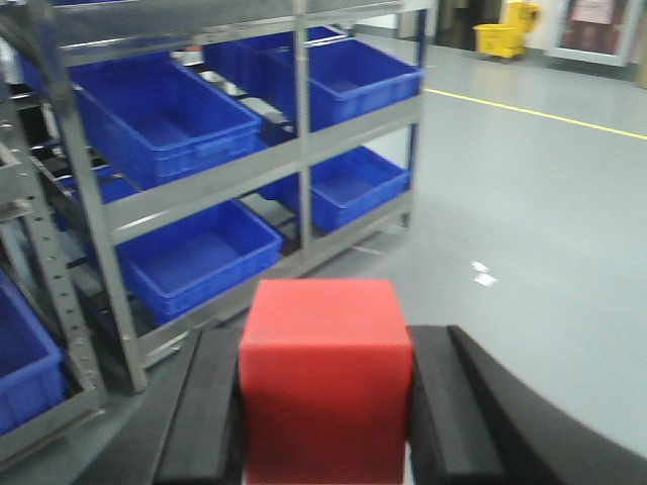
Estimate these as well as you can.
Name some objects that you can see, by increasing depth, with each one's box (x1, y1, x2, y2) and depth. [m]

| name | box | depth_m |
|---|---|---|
| gray metal shelf | [0, 0, 431, 391] | 0.914 |
| gray metal shelf | [0, 83, 105, 469] | 1.006 |
| blue plastic bin | [0, 271, 65, 435] | 1.089 |
| blue plastic bin | [77, 61, 260, 189] | 1.587 |
| blue plastic bin | [117, 201, 281, 324] | 1.603 |
| blue plastic bin | [203, 26, 347, 98] | 1.690 |
| blue plastic bin | [264, 38, 423, 130] | 1.902 |
| blue plastic bin | [259, 147, 409, 232] | 2.026 |

